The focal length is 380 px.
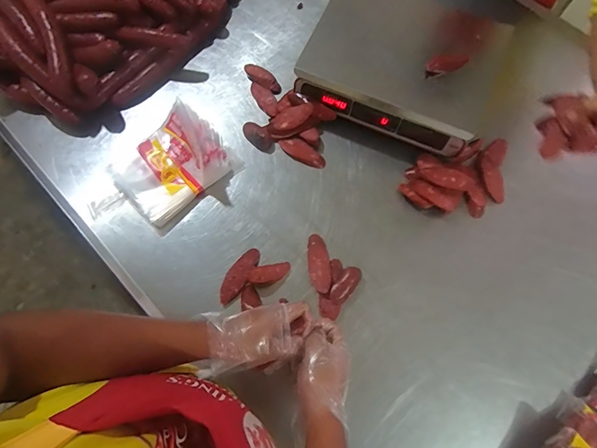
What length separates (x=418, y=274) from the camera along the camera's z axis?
0.706 meters

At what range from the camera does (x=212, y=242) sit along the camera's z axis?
710 mm

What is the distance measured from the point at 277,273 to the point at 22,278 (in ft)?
3.993

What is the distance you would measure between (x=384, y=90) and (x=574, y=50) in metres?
0.472

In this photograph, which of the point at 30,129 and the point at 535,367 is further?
the point at 30,129

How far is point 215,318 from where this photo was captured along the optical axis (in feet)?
1.730

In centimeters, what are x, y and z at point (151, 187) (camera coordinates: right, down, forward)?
(-28.0, -7.0, 70.8)

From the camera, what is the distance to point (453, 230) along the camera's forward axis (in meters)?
0.730

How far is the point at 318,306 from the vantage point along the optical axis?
0.667m

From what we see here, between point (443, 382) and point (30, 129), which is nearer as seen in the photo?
point (443, 382)

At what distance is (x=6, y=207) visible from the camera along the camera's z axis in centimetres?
146.4

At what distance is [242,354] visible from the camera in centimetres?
50.5

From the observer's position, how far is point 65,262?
141.8 centimetres

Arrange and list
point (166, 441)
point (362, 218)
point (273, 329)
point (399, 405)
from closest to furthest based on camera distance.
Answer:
1. point (166, 441)
2. point (273, 329)
3. point (399, 405)
4. point (362, 218)

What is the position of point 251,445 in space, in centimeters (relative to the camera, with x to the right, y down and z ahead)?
(-4.9, 23.1, 39.2)

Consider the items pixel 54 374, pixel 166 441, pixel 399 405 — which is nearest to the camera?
pixel 166 441

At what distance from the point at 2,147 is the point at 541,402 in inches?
75.04

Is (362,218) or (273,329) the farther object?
(362,218)

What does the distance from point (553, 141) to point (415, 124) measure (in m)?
0.234

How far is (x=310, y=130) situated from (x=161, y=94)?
1.090ft

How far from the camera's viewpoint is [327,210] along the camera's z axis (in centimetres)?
73.6

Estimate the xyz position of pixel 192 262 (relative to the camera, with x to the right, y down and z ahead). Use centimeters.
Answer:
(-19.8, 7.2, 69.4)

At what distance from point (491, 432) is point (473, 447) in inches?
1.54
